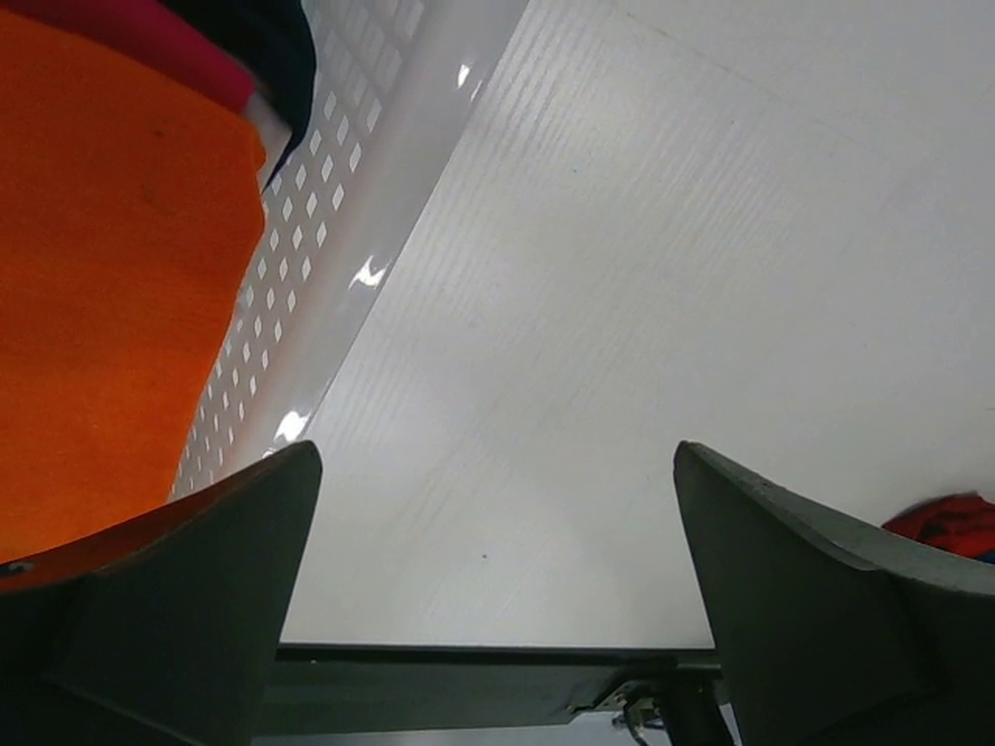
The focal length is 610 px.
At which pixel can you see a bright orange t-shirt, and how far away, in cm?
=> (109, 311), 14.8 cm
